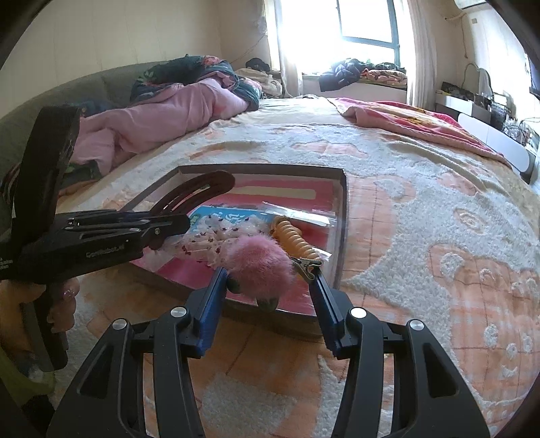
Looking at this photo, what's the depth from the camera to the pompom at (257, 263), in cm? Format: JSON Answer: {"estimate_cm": 10.3}
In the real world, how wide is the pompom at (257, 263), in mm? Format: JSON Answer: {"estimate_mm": 31}
